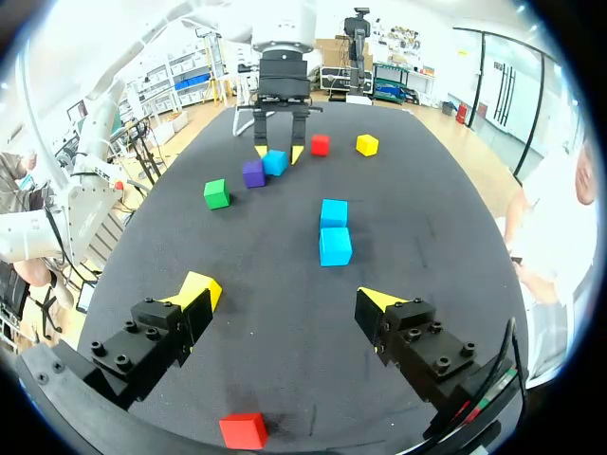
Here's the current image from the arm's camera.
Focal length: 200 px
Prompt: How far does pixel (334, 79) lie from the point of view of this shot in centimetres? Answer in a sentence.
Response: From the lens, pixel (334, 79) is about 284.7 cm away.

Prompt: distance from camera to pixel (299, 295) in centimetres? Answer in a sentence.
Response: In this image, the depth of pixel (299, 295) is roughly 19.3 cm.

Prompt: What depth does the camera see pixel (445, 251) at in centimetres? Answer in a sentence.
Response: From the lens, pixel (445, 251) is about 20.6 cm away.

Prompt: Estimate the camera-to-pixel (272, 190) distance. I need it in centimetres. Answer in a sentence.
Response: The camera is separated from pixel (272, 190) by 30.1 cm.

